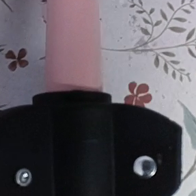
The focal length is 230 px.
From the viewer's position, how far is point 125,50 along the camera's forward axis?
5.10 inches

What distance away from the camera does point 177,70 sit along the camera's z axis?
0.136 m

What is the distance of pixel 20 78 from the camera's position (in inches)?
4.52

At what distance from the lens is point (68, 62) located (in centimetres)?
6.9

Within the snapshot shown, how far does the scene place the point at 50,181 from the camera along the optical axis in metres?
0.055

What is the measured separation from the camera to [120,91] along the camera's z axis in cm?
12.6

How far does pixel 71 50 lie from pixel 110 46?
6.2 centimetres

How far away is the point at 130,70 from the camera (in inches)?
5.07

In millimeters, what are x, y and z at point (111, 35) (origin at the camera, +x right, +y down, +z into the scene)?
(8, -35, 128)

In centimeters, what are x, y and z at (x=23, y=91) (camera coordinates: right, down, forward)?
(-3.8, -0.3, 11.4)

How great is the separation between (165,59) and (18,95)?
8.6 cm

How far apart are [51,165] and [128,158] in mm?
20

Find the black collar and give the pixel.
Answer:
[71,151]

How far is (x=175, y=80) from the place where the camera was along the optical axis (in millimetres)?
135

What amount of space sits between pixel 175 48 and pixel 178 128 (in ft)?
0.294

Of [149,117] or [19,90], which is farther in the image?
[19,90]

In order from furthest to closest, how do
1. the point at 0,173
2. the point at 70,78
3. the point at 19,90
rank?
1. the point at 19,90
2. the point at 70,78
3. the point at 0,173

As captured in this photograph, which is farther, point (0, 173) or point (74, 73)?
point (74, 73)
